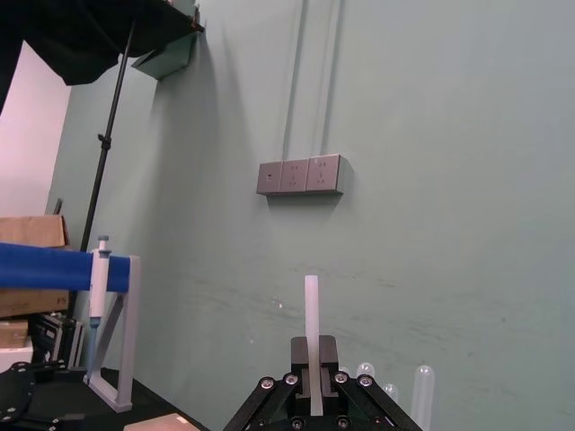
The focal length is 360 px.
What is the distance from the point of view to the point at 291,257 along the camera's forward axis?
0.907 meters

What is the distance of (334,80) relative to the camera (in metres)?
0.923

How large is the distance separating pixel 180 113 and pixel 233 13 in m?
0.422

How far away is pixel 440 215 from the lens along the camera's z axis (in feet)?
2.259

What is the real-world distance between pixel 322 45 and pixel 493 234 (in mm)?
675

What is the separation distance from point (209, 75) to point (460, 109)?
93.7cm

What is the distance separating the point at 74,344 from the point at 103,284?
1.083 m

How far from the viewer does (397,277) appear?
72.2cm

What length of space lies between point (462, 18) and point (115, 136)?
1.618m

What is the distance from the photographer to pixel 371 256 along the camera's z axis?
0.767 meters

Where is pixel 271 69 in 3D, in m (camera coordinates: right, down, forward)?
(-0.060, -0.470, 1.092)

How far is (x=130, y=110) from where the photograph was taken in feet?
5.615

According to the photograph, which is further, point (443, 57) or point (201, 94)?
point (201, 94)

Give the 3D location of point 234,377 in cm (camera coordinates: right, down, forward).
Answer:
(-15.5, 42.5, 95.7)

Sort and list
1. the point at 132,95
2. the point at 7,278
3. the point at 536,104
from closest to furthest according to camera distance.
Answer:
the point at 7,278 → the point at 536,104 → the point at 132,95

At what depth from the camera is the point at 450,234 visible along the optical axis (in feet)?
2.201

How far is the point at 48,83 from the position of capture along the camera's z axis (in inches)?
90.37

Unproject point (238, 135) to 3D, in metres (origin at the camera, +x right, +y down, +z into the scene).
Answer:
(-0.169, -0.278, 1.139)

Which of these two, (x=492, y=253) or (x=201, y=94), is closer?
(x=492, y=253)

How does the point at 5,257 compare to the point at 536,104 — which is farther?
the point at 536,104

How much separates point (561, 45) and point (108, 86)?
82.91 inches

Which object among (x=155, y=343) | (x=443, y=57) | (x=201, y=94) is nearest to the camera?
(x=443, y=57)

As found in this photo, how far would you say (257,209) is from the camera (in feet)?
3.347
